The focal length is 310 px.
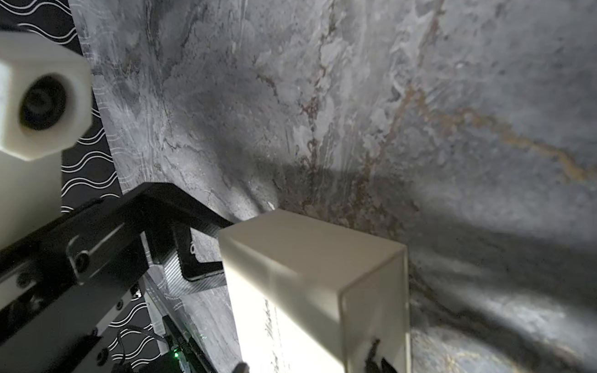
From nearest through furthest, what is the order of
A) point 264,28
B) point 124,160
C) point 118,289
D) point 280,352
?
1. point 280,352
2. point 264,28
3. point 118,289
4. point 124,160

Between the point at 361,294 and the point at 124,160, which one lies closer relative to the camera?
the point at 361,294

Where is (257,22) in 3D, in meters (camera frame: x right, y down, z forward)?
(-0.018, -0.067, 0.141)

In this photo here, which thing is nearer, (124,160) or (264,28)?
(264,28)

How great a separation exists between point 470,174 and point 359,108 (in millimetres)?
42

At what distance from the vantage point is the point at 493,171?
7.9 centimetres

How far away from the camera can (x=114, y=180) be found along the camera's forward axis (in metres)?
0.64

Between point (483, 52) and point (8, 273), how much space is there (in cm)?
17.5

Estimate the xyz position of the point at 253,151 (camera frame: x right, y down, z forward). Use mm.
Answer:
(-25, -17, 170)

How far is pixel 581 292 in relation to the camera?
2.71 inches

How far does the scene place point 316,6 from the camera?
113 mm

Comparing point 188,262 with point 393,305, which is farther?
point 188,262

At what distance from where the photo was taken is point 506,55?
72mm

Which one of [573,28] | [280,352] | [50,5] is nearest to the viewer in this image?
[573,28]

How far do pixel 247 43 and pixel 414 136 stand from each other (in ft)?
0.32

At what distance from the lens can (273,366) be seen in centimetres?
12.6

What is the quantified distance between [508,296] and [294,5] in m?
0.12

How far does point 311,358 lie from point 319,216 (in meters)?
0.06

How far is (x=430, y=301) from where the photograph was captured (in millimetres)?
102

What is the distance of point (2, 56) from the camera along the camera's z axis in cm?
10.9

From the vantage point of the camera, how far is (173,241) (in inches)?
7.59

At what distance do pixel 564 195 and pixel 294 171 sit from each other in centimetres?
10.0

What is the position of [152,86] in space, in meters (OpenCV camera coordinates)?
(-0.127, -0.080, 0.278)
